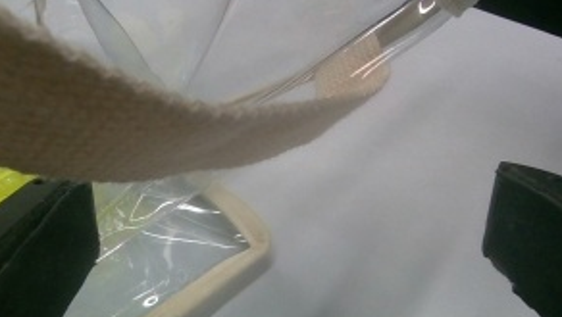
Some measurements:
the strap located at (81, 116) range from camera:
0.048 m.
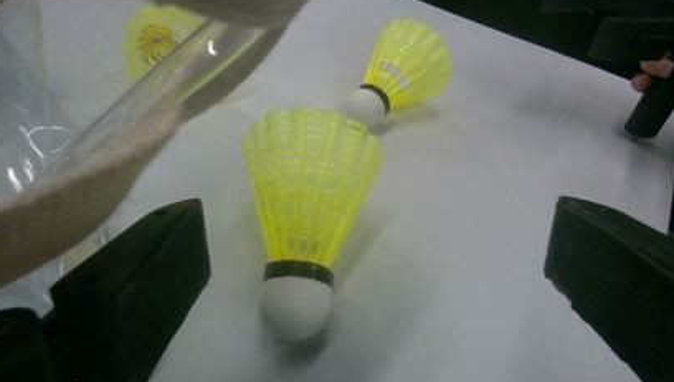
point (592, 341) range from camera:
0.158 m.
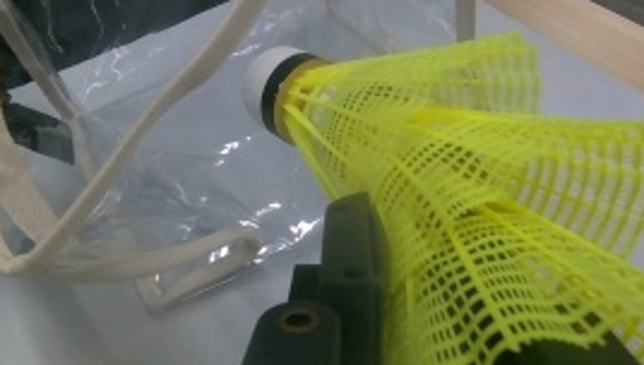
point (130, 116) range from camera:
0.416 m.
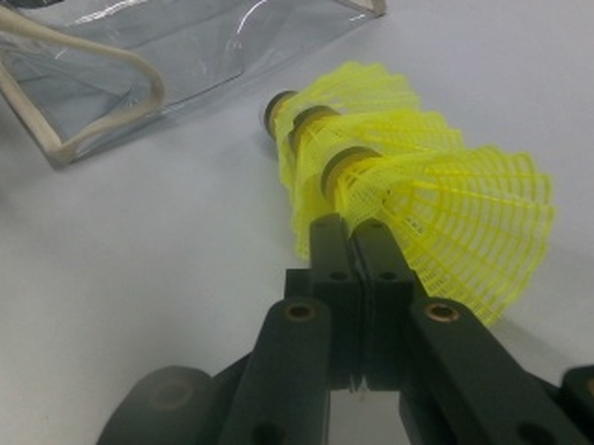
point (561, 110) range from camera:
0.202 m.
